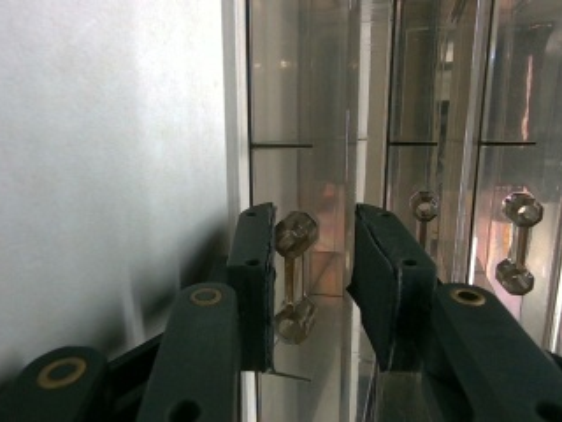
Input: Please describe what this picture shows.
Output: Two black gripper fingers are on either side of a metal handle-like piece in front of shiny clear panels, with similar metal shapes to the right and a pale panel on the left.
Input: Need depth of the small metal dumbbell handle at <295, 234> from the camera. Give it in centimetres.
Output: 9.0
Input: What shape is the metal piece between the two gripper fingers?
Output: It is shaped like a dumbbell, with a thin bar joining two wider, faceted ends.
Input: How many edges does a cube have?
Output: Twelve edges
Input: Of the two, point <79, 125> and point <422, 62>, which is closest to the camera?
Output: point <79, 125>
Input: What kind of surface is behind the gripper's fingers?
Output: Behind the fingers are shiny, see-through panels with a plain pale panel to their left.
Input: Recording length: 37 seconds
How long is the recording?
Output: The recording is 37 seconds long.
